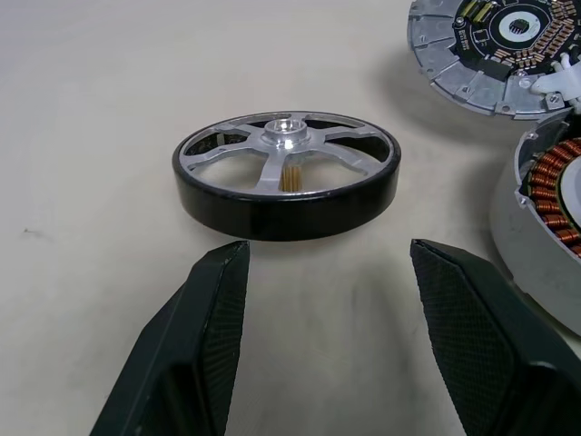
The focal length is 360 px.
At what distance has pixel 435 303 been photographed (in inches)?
3.54

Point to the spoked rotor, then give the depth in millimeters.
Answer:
(285, 173), 123 millimeters

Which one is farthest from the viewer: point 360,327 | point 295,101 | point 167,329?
point 295,101

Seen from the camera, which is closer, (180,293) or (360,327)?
(180,293)

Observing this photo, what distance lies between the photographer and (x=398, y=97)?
184 mm

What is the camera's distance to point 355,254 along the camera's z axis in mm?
126

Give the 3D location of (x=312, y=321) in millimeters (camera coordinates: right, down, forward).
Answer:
(7, 31, 112)

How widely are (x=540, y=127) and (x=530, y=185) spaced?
0.088 ft

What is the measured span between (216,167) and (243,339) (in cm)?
7.1

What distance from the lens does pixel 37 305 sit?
12.1 cm

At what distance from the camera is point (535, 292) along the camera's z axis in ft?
0.342

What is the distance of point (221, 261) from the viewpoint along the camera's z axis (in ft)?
0.277

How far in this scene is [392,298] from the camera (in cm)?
11.5

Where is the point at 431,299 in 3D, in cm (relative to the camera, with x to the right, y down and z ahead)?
(3.6, 2.0, 9.2)

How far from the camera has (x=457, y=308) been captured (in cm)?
7.5

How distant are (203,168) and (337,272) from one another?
65 mm

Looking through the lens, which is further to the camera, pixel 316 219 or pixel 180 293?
pixel 316 219

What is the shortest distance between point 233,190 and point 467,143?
0.380 feet
